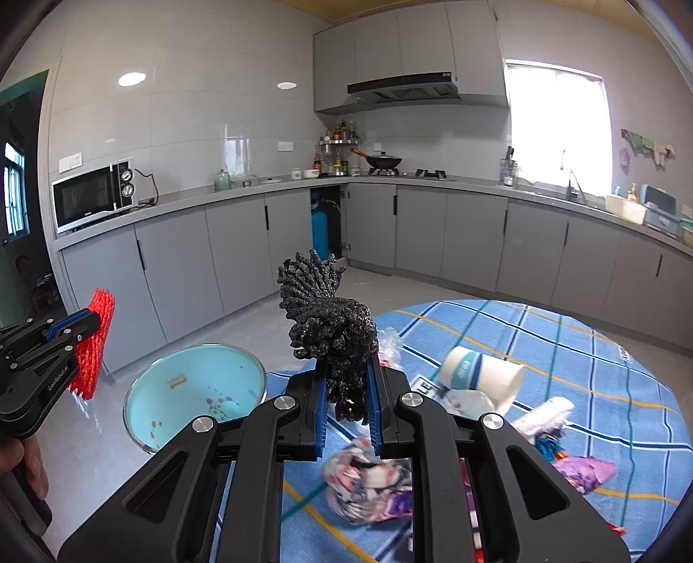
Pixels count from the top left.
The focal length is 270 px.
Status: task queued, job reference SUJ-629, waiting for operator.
**Question:** Depth reading at the bin seen at (190, 394)?
**Answer:** Around 394 millimeters

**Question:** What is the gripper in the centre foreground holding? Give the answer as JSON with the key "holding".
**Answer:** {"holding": "a shiny black bundle of twisted or braided strands"}

**Question:** How far back from the lens is the surface at (551, 180)?
**Answer:** Around 1554 millimeters

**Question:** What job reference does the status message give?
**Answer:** SUJ-629

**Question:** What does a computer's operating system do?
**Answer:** It manages the computer's hardware and lets other programs run on it.

**Question:** Length of the straight line joining the bin seen at (190, 394) and the surface at (399, 240)?
**Answer:** Around 1843 millimeters

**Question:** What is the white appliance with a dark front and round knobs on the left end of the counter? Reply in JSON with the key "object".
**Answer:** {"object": "microwave oven"}

**Question:** So which is further, the surface at (330, 453) or the surface at (399, 240)?
**Answer:** The surface at (399, 240)

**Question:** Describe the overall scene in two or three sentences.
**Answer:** This is a kitchen with grey cabinets along a curved-looking counter, a range hood over the stove and a bright window above the sink. In front is a table with a blue plaid cloth, scattered with crumpled wrappers and a white cup-like container lying on its side. A round light-blue basin sits to the left of the table.

